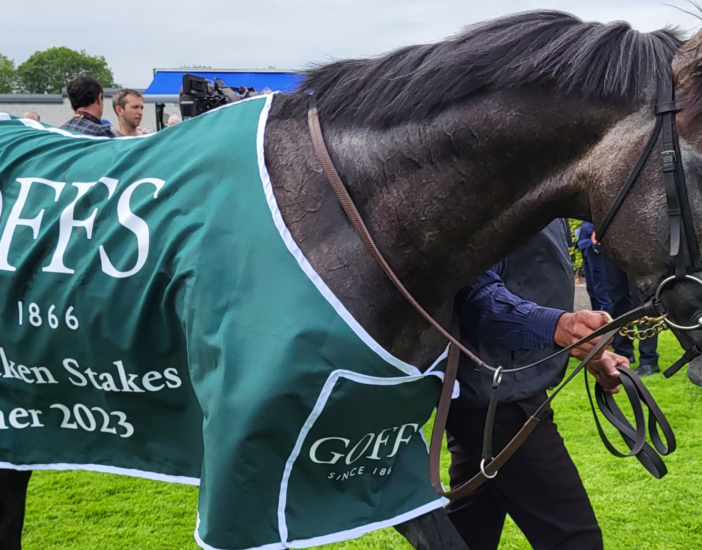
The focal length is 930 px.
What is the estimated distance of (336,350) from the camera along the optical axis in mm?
1995

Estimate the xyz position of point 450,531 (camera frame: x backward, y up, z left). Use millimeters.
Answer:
(-2310, -646, -250)

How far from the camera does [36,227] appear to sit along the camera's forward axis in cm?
246

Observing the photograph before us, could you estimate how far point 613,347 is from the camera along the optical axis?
521 cm

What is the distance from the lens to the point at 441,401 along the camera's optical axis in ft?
7.46

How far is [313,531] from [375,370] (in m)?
0.40

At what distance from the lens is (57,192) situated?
2476 mm

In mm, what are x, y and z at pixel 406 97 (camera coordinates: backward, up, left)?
(-2150, 406, -130)

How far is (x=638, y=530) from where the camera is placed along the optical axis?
3.90m

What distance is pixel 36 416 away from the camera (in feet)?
8.59

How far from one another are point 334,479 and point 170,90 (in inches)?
551

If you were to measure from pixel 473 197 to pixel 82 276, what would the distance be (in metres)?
0.99

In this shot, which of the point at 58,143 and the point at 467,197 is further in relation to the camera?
the point at 58,143

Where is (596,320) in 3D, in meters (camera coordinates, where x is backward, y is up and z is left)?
(-2.23, -0.11, -0.59)

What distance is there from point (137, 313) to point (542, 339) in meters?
0.99

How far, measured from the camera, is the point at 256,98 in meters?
2.37

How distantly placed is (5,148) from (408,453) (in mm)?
1454

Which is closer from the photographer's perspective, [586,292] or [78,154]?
[78,154]

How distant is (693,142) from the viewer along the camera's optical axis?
1925 mm

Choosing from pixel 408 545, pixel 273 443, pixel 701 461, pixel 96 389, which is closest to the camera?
pixel 273 443

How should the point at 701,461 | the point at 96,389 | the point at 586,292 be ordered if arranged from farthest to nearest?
the point at 586,292
the point at 701,461
the point at 96,389

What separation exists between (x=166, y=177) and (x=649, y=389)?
4607 mm

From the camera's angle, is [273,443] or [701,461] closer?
[273,443]
